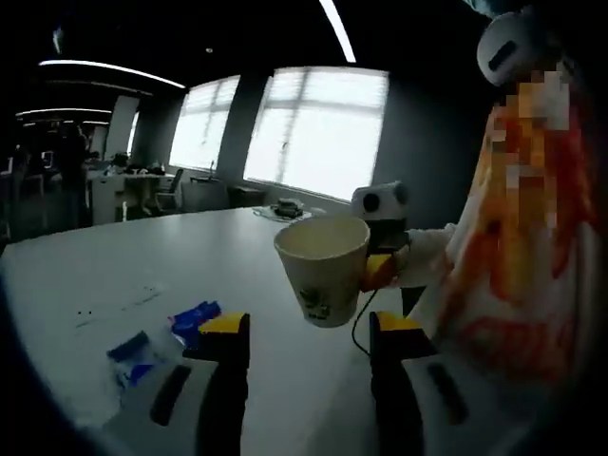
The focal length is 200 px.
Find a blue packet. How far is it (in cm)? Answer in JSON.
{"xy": [186, 322], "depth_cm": 29.9}
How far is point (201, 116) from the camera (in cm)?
298.5
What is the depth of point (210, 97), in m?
2.889
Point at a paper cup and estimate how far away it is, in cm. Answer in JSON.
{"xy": [321, 251], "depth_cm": 17.0}
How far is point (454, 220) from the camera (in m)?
1.831
